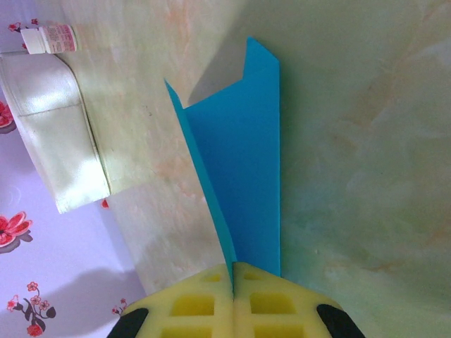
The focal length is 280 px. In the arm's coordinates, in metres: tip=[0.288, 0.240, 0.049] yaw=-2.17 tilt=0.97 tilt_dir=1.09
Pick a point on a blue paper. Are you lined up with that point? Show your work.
Blue paper: at (230, 129)
Where the gripper would land if lowered vertically: (305, 232)
Gap right in the picture ≈ -0.028 m
Gap up in the picture ≈ 0.039 m
Picture right, in the arm's axes = (cos(yaw), sin(yaw)) = (cos(-2.17), sin(-2.17)) = (-0.564, -0.826)
Picture up, in the arm's axes = (-sin(yaw), cos(yaw)) = (0.826, -0.564)
Move = gap right × picture right + gap up × picture up = -0.028 × (-0.564, -0.826) + 0.039 × (0.826, -0.564) = (0.048, 0.001) m
Target = tip + move = (0.288, 0.240) + (0.048, 0.001) = (0.336, 0.241) m
Distance to move = √(0.048² + 0.001²) = 0.048 m
Lined up (within 0.02 m)? 0.048 ≥ 0.02, so no
